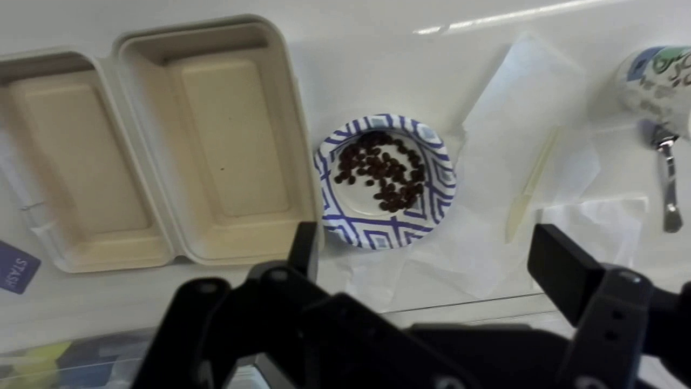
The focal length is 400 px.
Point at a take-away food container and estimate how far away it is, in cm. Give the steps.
Pixel: (157, 165)
Edges: (137, 32), (170, 259)
Size in the image = √((170 - 137)² + (259 - 32)²) = 229 px
True size ≈ 22.7 cm
Depth = focal length · true size / size in the image = 400 · 22.7 / 229 = 39.7 cm
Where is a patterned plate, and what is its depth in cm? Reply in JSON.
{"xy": [375, 228], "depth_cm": 44.3}
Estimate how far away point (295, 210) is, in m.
0.445
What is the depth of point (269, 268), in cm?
11.7
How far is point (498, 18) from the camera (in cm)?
36.8
